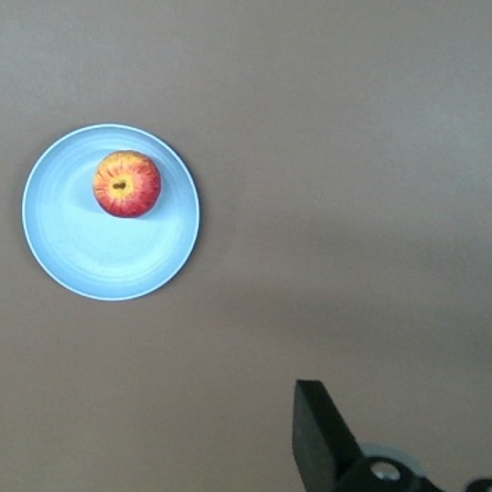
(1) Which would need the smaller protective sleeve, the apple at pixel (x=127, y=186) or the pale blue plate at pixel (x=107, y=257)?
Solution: The apple
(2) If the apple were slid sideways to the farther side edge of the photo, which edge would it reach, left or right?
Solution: Right
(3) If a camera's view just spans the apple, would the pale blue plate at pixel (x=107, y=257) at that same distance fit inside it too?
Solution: No
